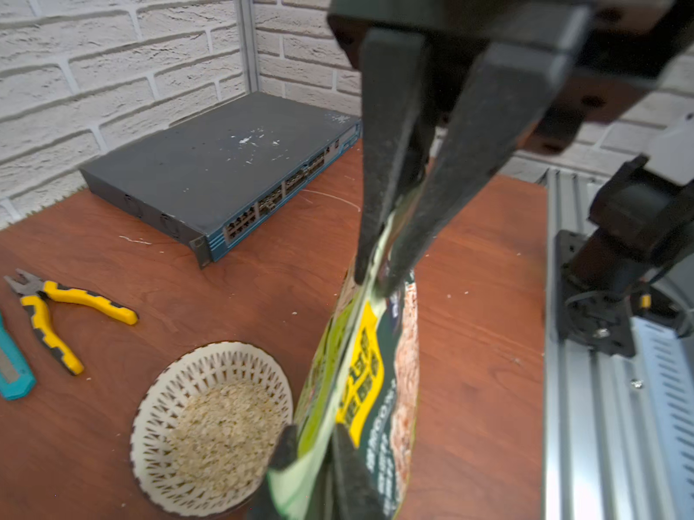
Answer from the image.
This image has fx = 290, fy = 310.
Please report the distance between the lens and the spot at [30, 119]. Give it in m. 0.395 m
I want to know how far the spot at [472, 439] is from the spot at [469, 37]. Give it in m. 0.287 m
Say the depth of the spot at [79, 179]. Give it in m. 0.474 m
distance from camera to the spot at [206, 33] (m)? 0.617 m
